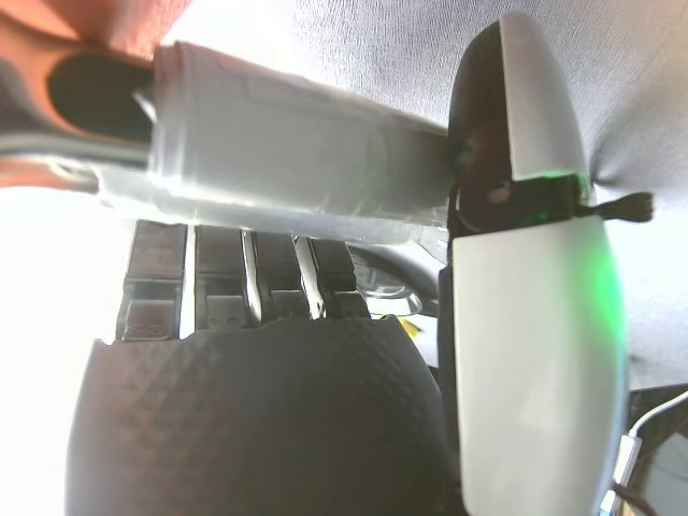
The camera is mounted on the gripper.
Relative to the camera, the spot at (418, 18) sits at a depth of 0.132m.
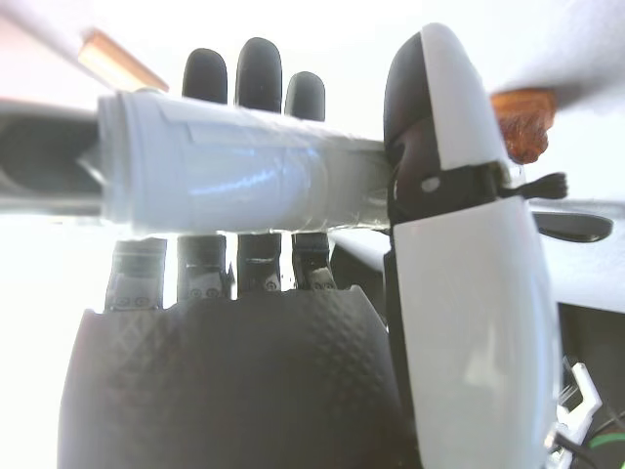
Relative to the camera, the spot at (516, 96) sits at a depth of 0.162m.
